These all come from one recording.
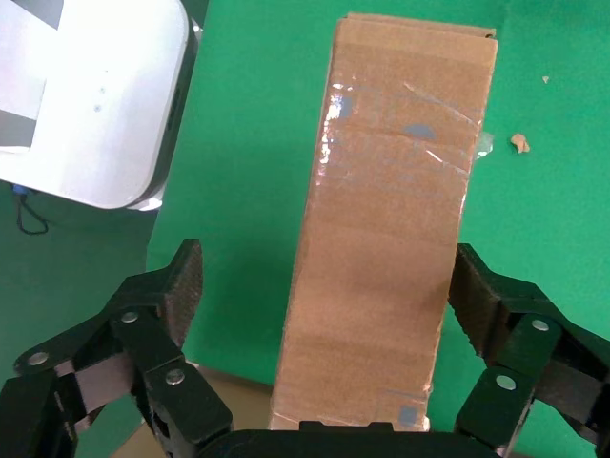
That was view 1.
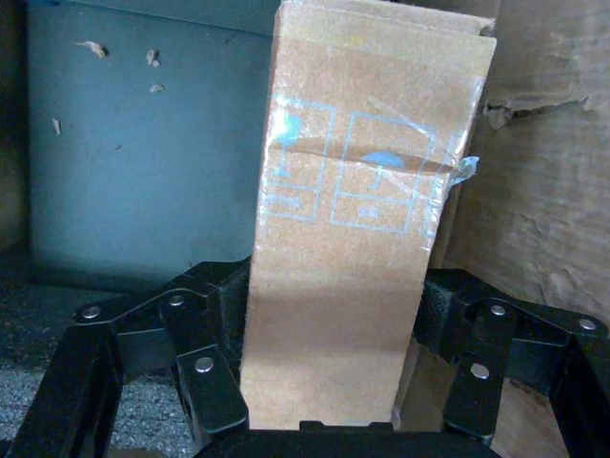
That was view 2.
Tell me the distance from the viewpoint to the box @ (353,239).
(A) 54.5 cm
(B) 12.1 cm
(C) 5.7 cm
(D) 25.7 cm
B

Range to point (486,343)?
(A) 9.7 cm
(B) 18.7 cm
A

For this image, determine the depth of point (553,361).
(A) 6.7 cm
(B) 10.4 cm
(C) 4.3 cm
B

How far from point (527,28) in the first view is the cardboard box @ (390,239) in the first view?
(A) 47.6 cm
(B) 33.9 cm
B

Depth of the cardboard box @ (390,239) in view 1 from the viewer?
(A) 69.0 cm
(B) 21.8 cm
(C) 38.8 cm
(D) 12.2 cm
D

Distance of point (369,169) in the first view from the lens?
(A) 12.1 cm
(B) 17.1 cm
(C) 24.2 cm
A

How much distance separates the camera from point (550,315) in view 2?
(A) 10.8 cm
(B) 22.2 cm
A

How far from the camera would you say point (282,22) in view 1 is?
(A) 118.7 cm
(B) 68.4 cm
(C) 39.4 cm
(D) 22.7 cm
C

